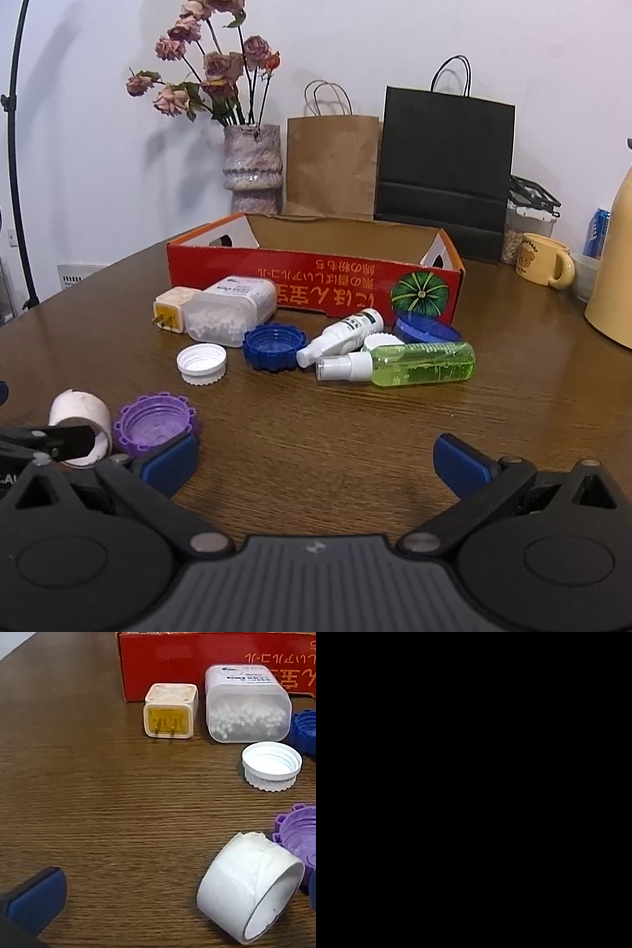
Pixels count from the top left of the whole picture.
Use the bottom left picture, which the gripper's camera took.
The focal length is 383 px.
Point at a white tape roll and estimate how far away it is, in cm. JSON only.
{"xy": [249, 901], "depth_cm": 14.2}
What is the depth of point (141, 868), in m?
0.20
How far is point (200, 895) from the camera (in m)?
0.16
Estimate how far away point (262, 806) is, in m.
0.25
